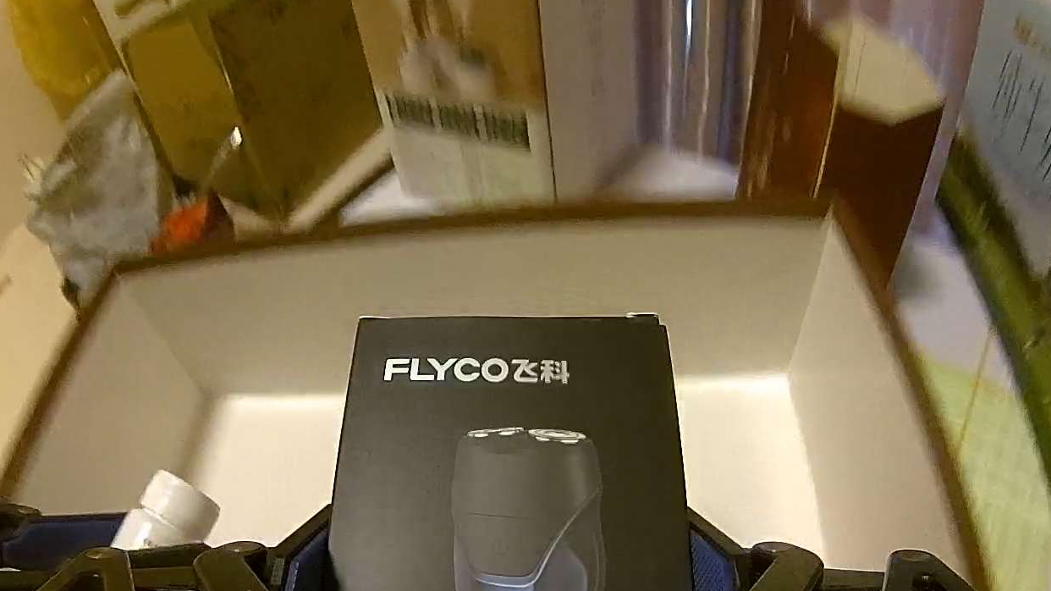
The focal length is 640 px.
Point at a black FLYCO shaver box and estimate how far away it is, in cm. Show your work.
Position in the image: (510, 516)
Endpoints: (332, 510), (685, 510)
Apparent size = 685 - 332 = 353 px
True size ≈ 6.9 cm
Distance = focal length * true size / apparent size = 640 * 6.9 / 353 = 12.5 cm
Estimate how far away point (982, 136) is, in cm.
30.6
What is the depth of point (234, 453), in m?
0.331
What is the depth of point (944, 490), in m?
0.154
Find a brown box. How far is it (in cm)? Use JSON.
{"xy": [844, 111], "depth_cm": 23.4}
